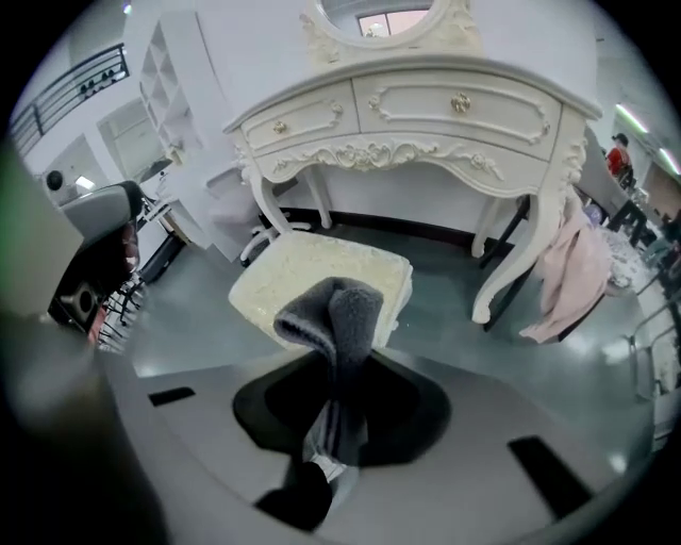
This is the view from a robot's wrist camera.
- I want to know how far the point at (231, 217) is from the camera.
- Depth: 66.8 cm.
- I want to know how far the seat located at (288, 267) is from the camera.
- Depth: 32.8 cm.
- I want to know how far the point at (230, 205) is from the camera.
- Depth: 70.8 cm.
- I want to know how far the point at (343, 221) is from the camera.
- Depth: 109.4 cm.
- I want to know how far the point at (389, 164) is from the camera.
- Depth: 32.0 cm.
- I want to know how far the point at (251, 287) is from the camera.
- Depth: 31.5 cm.
